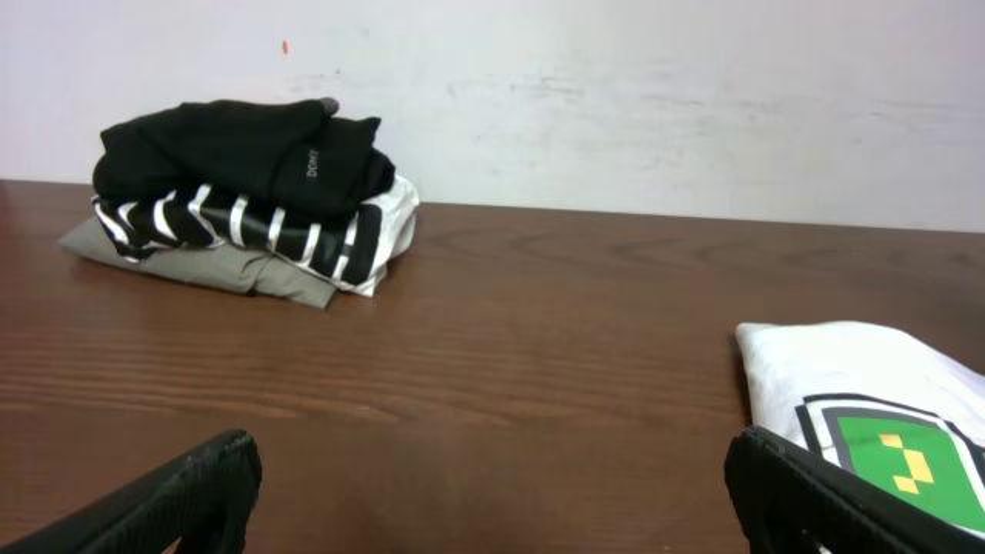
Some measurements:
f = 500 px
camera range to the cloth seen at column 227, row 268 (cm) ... 40
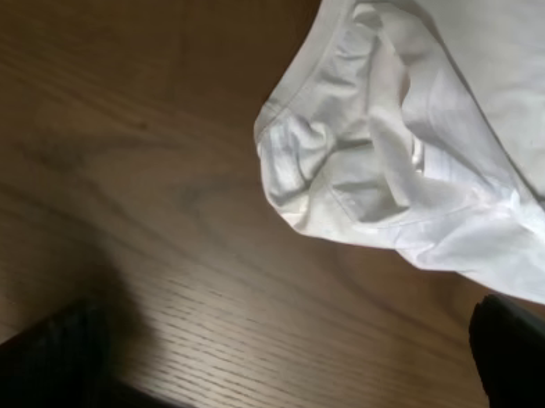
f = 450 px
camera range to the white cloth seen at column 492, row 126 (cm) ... 34
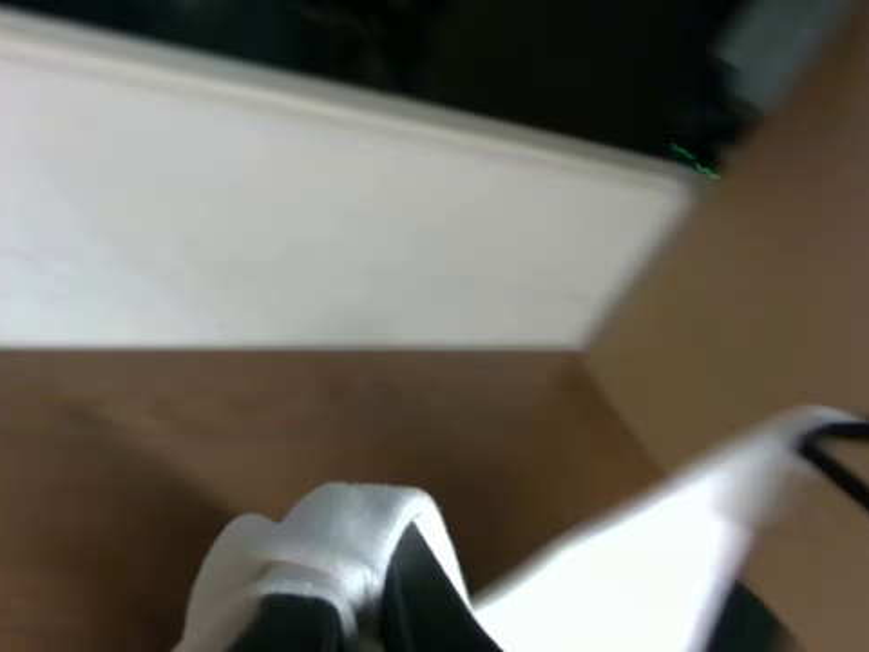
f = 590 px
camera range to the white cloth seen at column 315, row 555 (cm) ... 8
